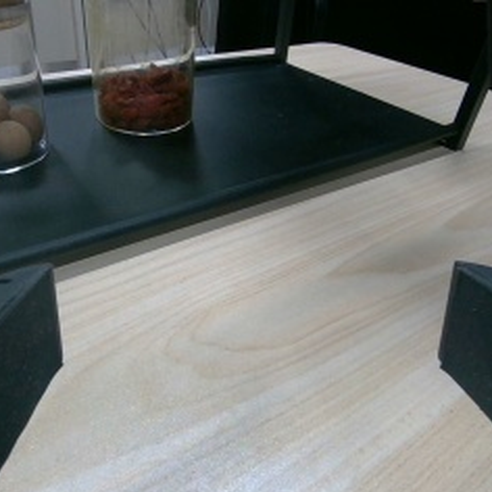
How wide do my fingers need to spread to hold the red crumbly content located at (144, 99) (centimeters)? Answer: 3.5 cm
